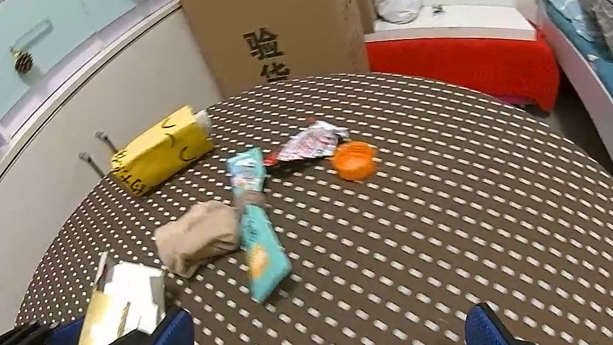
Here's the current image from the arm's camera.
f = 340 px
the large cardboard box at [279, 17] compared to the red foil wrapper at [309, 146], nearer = red foil wrapper
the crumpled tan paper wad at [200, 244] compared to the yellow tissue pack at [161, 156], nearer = crumpled tan paper wad
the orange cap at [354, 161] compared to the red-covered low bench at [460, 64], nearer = orange cap
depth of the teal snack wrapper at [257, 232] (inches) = 7.7
